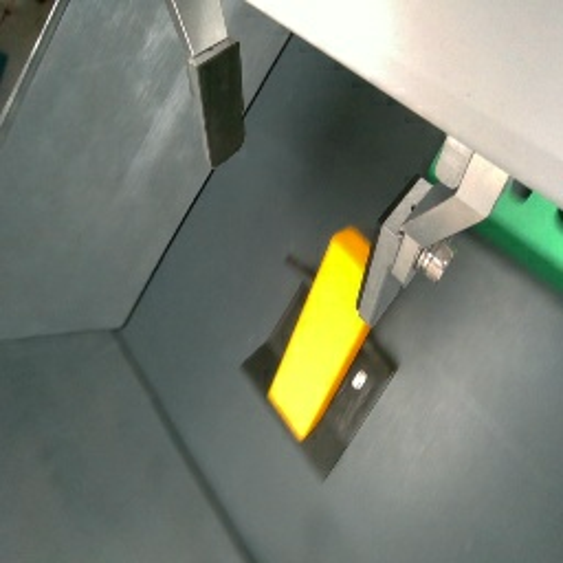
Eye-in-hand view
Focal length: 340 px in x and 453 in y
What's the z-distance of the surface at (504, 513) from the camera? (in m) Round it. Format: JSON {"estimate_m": 0.30}
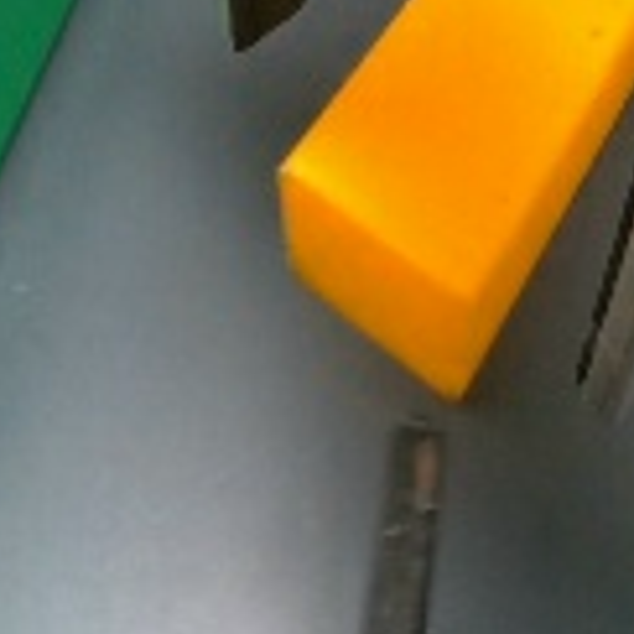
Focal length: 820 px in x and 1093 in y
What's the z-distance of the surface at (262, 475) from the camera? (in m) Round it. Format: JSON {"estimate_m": 0.18}
